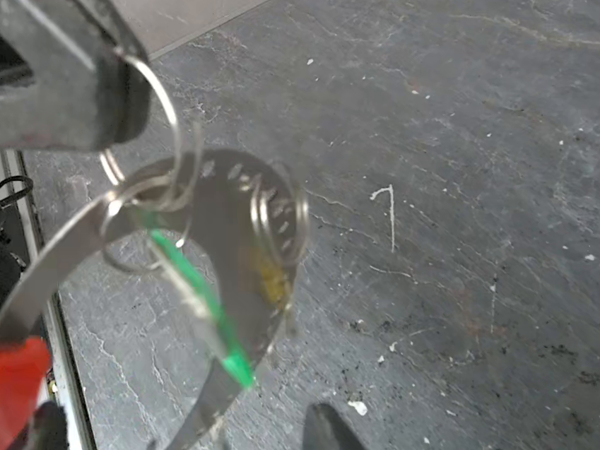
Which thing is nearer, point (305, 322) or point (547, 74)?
point (305, 322)

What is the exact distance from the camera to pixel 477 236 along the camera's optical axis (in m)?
0.461

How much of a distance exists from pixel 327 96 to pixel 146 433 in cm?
37.9

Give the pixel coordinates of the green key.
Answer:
[197, 303]

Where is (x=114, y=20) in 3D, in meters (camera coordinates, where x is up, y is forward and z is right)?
(0.030, 0.068, -0.029)

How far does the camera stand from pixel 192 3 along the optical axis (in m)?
0.697

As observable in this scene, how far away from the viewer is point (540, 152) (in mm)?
505

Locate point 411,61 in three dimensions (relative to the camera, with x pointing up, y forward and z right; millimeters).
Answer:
(184, 589, 126)

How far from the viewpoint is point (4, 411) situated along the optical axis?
0.102 m

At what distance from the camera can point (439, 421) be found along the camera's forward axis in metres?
0.387

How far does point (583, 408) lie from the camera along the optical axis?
39.2 cm

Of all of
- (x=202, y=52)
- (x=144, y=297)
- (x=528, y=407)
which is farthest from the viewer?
(x=202, y=52)

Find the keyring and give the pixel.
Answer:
(43, 271)

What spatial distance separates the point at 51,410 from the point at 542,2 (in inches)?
27.25

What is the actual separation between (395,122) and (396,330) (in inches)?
8.52

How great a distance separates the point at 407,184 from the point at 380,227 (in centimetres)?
5.6

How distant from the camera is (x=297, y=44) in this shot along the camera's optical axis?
62.2cm

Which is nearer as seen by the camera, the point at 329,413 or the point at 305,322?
the point at 329,413

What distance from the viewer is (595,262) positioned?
0.446 m
